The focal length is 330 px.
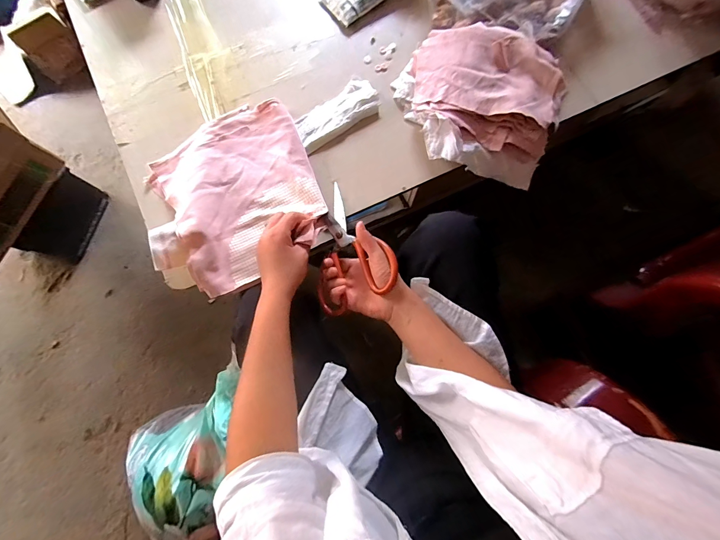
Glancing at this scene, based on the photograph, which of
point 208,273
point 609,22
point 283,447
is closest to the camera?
point 283,447

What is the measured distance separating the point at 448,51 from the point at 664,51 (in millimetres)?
441

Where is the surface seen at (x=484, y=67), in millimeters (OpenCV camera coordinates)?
(200, -325, 529)

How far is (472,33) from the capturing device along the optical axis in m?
0.539

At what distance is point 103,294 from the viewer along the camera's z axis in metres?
0.934

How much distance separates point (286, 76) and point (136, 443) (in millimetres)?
864

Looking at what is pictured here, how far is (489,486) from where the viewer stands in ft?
1.043

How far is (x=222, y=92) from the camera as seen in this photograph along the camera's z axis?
1.886ft

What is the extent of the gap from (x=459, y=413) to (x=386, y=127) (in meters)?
0.460

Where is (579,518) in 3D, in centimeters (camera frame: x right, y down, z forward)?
(16.0, 18.0, 23.8)

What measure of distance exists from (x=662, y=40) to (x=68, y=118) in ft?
5.119

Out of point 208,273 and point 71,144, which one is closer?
point 208,273

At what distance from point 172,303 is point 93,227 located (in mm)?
330

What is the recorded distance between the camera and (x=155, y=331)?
924mm

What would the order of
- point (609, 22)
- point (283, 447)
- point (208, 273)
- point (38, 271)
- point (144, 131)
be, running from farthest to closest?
point (38, 271), point (609, 22), point (144, 131), point (208, 273), point (283, 447)

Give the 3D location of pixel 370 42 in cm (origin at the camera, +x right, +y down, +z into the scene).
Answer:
(1.9, -41.2, 59.9)

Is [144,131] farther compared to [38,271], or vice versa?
[38,271]

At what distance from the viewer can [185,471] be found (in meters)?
0.618

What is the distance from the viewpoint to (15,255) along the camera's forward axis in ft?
3.078

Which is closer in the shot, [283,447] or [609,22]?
[283,447]

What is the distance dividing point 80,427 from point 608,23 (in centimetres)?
155.9

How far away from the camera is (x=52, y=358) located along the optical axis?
0.914m

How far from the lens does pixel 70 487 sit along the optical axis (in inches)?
33.79
